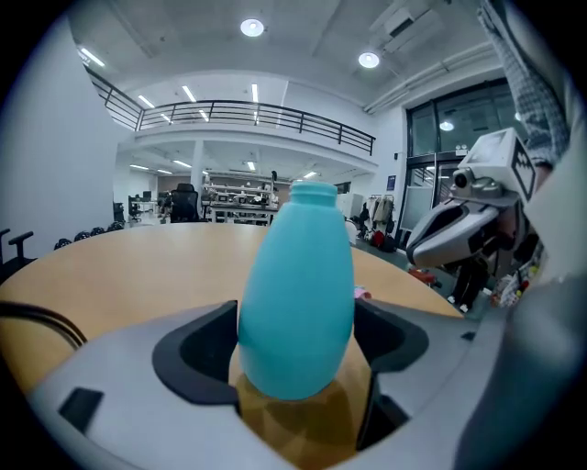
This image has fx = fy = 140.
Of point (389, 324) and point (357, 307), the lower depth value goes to point (389, 324).
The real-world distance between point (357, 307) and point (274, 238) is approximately 6 centimetres.
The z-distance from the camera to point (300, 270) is 6 centimetres.
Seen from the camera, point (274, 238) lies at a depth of 7 centimetres.
